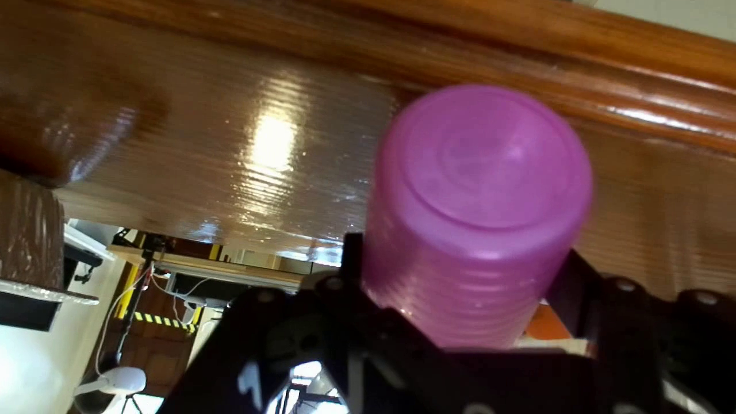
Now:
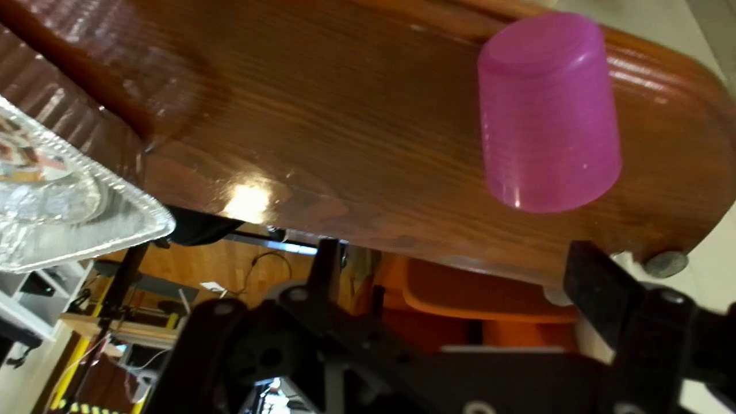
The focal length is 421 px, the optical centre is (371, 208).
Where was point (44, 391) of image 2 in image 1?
[112, 301]
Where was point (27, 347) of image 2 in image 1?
[90, 266]
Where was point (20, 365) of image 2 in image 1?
[87, 280]
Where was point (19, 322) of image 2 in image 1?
[80, 245]
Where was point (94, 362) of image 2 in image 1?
[144, 287]
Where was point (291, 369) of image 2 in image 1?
on the gripper
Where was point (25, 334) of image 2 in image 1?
[86, 255]
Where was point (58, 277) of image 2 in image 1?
hidden
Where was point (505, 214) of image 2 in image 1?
hidden
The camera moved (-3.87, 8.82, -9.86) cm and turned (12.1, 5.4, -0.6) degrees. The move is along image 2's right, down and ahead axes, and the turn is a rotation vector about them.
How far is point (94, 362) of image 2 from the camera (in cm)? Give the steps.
Same point in image 1: (144, 287)
Lens distortion: small
With the camera's turn undone = (144, 287) rotated by (-12.1, -5.4, 0.6) degrees = (70, 390)
Disparity in y = 390 - 362 = 28 px
Pixels from centre = 390 - 208 = 182 px
Depth = (focal length * move down - pixels from centre * move ahead) / disparity = (421 * 8.82 - 182 * (-9.86)) / 28 = (3713.22 - (-1794.52)) / 28 = 5507.74 / 28 = 196.7 cm
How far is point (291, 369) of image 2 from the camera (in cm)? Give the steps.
Same point in image 1: it moves with the camera, so can't triangulate
Estimated depth: about 11.5 cm
